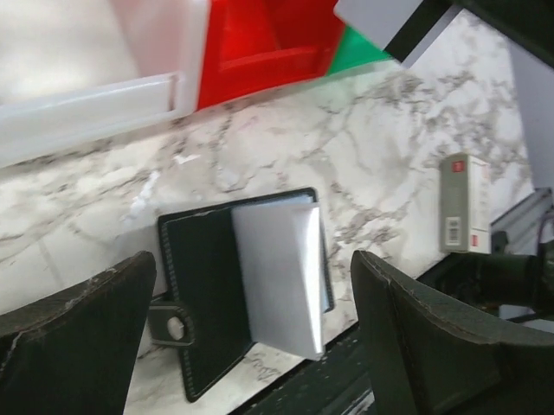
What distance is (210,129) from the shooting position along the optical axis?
0.261 metres

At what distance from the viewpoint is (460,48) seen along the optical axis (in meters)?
0.507

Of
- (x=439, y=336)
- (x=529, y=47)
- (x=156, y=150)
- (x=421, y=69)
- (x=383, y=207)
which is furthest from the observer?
(x=421, y=69)

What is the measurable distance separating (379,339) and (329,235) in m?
0.213

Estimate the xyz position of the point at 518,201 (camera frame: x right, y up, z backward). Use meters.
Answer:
(0.387, 0.009, -0.599)

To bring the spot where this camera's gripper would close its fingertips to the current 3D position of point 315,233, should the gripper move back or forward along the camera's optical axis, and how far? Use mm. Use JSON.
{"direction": "forward", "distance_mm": 74}

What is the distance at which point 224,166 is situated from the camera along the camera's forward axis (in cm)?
26.6

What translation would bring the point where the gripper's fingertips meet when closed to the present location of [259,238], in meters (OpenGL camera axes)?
(-0.003, 0.001, -0.094)

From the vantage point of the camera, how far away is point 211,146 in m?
0.261

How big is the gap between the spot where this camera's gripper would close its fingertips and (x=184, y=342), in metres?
0.049

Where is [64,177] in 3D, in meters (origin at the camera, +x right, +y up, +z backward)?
(-0.116, 0.016, -0.202)

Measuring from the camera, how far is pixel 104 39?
0.715 ft

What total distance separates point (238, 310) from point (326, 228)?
4.48 inches

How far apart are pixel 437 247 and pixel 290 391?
249mm

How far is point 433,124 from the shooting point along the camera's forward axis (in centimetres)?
44.9

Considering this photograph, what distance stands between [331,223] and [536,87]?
52.9 cm

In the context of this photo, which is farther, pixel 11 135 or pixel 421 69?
pixel 421 69

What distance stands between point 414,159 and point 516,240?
28.9 centimetres

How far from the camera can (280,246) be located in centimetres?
23.1

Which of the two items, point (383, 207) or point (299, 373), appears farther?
point (383, 207)

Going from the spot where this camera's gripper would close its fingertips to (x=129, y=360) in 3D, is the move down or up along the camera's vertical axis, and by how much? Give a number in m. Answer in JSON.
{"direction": "down", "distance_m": 0.029}

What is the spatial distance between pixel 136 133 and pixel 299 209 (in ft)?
0.362

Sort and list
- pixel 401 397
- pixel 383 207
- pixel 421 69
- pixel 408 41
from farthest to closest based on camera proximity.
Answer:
1. pixel 421 69
2. pixel 383 207
3. pixel 408 41
4. pixel 401 397

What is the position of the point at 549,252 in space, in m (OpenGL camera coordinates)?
(0.300, -0.049, -0.412)

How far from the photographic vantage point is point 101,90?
0.175 metres

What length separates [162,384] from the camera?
0.228m
